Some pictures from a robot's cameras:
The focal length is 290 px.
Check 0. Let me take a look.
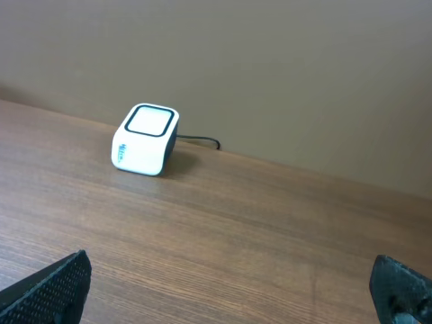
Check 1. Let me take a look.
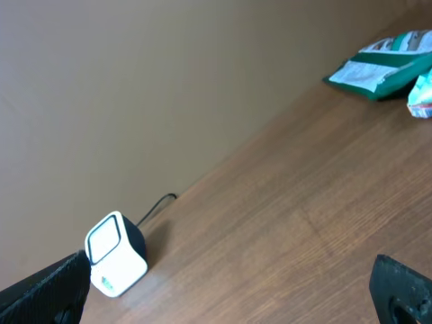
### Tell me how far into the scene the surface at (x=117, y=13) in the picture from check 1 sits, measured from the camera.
About 508 millimetres

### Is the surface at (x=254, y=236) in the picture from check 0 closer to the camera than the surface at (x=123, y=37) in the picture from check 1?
Yes

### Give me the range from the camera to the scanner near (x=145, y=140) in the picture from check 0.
About 487 millimetres

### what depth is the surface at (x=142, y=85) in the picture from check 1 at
About 556 millimetres

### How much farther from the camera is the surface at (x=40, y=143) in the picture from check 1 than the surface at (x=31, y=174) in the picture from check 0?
106 millimetres

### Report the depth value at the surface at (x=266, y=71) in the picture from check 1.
About 586 millimetres

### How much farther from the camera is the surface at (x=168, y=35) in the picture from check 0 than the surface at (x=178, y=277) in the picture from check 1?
143 millimetres

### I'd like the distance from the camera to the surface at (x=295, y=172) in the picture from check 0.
About 602 millimetres

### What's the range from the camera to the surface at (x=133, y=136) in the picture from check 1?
About 587 millimetres

